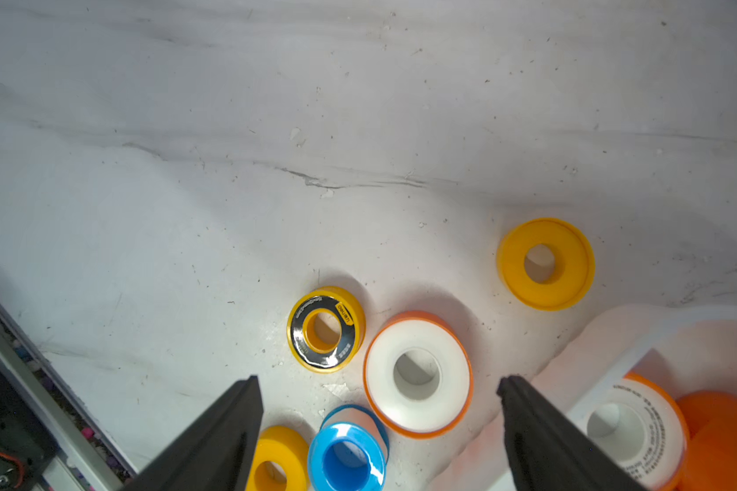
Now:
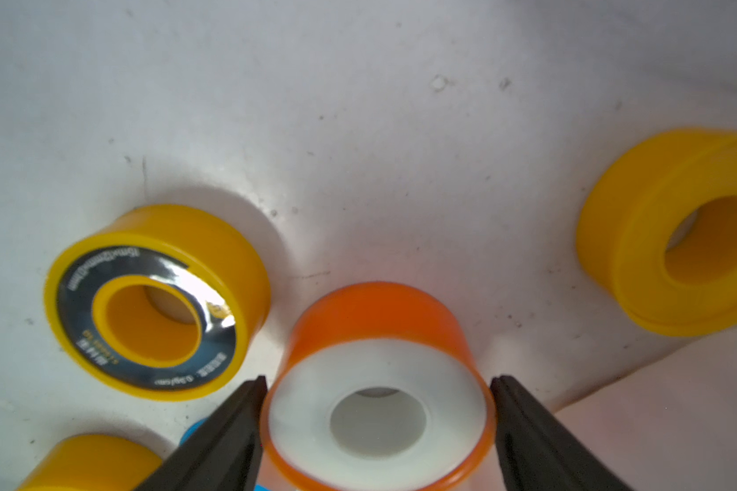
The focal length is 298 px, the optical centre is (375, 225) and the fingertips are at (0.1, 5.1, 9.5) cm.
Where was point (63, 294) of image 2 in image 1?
[294, 319]
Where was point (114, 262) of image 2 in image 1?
[313, 304]
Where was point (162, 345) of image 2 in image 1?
[325, 342]
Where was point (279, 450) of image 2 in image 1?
[370, 395]
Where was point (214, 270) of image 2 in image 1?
[347, 302]
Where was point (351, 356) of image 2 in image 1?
[400, 330]
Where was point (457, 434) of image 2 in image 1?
[456, 380]
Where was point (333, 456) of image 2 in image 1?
[397, 399]
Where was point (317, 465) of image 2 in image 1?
[388, 405]
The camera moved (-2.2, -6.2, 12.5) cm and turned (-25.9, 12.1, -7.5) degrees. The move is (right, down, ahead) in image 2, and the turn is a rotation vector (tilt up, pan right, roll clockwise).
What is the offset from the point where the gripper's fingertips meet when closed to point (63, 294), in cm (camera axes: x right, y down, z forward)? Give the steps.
Match in image 1: (294, 319)
Lens distortion: small
Corrected for the turn = (294, 319) rotated by (25.9, -12.1, 7.5) degrees = (221, 167)
Disparity in x = 221 - 63 = 158 px
Pixels from centre = 221 - 375 = -154 px
Depth = (focal length · move right - pixels from centre · move ahead) / disparity = (298 · (-2.2) - (-154) · 12.5) / 158 = (-655.6 - (-1925)) / 158 = 1269.4 / 158 = 8.0 cm
Right of the camera = (x - centre x) · depth / focal length = (63 - 375) · 8.0 / 298 = -8.4 cm
Down from the camera = (y - centre y) · depth / focal length = (294 - 225) · 8.0 / 298 = 1.9 cm
Offset = (right, down, depth) - fingertips = (-8.4, 1.9, 8.0) - (0.1, 5.1, 9.5) = (-8.5, -3.2, -1.5) cm
Is that point where the fingertips would close? no
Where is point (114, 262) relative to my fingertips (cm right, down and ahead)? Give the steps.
Match in image 1: (313, 304)
Lens distortion: small
Corrected for the turn = (313, 304) rotated by (25.9, -12.1, 7.5) degrees = (242, 154)
Disparity in x = 242 - 114 = 128 px
Pixels from centre = 242 - 375 = -133 px
Depth = (focal length · move right - pixels from centre · move ahead) / disparity = (298 · (-2.2) - (-133) · 12.5) / 128 = (-655.6 - (-1662.5)) / 128 = 1006.9 / 128 = 7.9 cm
Right of the camera = (x - centre x) · depth / focal length = (114 - 375) · 7.9 / 298 = -6.9 cm
Down from the camera = (y - centre y) · depth / focal length = (262 - 225) · 7.9 / 298 = 1.0 cm
Offset = (right, down, depth) - fingertips = (-6.9, 1.0, 7.9) - (0.1, 5.1, 9.5) = (-7.0, -4.1, -1.6) cm
Is that point where the fingertips would close? no
